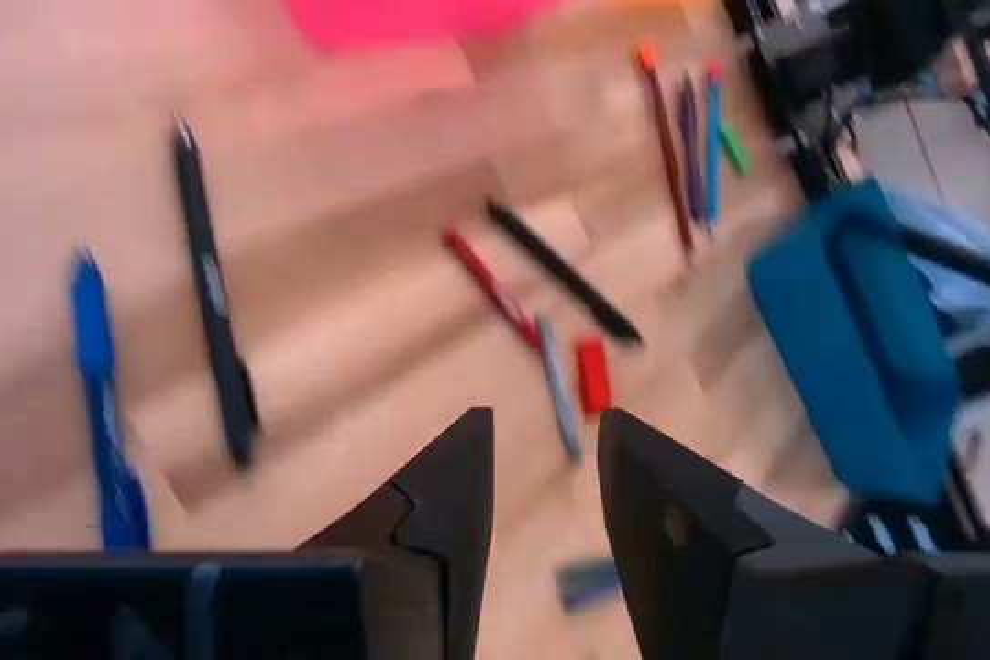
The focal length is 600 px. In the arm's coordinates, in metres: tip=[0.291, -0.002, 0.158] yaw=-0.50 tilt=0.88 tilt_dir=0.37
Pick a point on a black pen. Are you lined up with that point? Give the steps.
Black pen: at (233, 384)
Going straight down, the gripper lands at: (268, 474)
Error right in the image ≈ -0.019 m
Error up in the image ≈ 0.034 m
Image right, in the arm's axes = (cos(yaw), sin(yaw)) = (cos(-0.50), sin(-0.50)) = (0.878, -0.479)
Image up, in the arm's axes = (-sin(yaw), cos(yaw)) = (0.479, 0.878)
Move = error right × image right + error up × image up = -0.019 × (0.878, -0.479) + 0.034 × (0.479, 0.878) = (0.000, 0.039) m
Goal = tip + move = (0.291, -0.002) + (0.000, 0.039) = (0.291, 0.037) m
Distance to move = √(0.000² + 0.039²) = 0.039 m
Lined up (within 0.02 m)? 0.039 ≥ 0.02, so no
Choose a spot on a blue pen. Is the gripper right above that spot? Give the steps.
Blue pen: at (123, 519)
Going straight down, the gripper lands at: (268, 474)
Error right in the image ≈ -0.049 m
Error up in the image ≈ -0.017 m
Image right, in the arm's axes = (cos(yaw), sin(yaw)) = (cos(-0.50), sin(-0.50)) = (0.878, -0.479)
Image up, in the arm's axes = (-sin(yaw), cos(yaw)) = (0.479, 0.878)
Move = error right × image right + error up × image up = -0.049 × (0.878, -0.479) + (-0.017) × (0.479, 0.878) = (-0.051, 0.009) m
Goal = tip + move = (0.291, -0.002) + (-0.051, 0.009) = (0.240, 0.007) m
Distance to move = √((-0.051)² + 0.009²) = 0.052 m
Lined up (within 0.02 m)? 0.052 ≥ 0.02, so no
